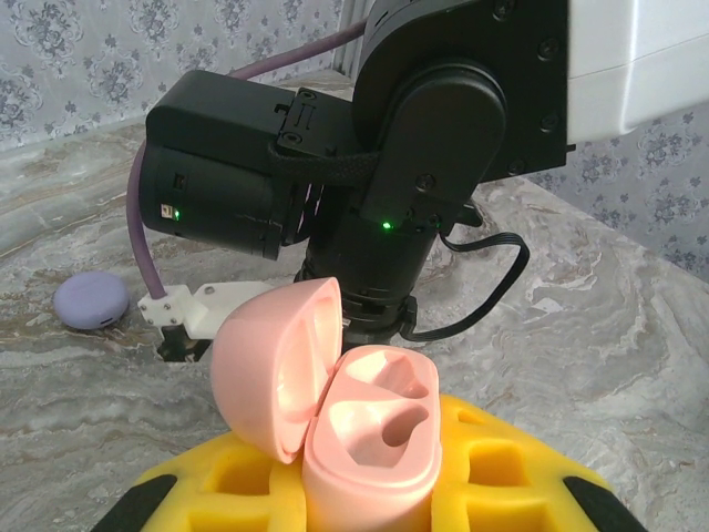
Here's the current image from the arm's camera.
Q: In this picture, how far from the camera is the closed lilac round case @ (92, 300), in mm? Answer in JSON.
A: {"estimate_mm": 322}
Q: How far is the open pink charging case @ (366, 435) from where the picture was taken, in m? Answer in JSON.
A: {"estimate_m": 0.071}
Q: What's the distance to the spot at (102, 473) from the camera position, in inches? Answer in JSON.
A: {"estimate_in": 10.3}
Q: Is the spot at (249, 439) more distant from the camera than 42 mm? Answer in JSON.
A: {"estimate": true}
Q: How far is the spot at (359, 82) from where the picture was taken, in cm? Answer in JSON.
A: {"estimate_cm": 13.2}
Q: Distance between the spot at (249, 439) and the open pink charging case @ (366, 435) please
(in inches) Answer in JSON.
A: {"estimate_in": 0.8}
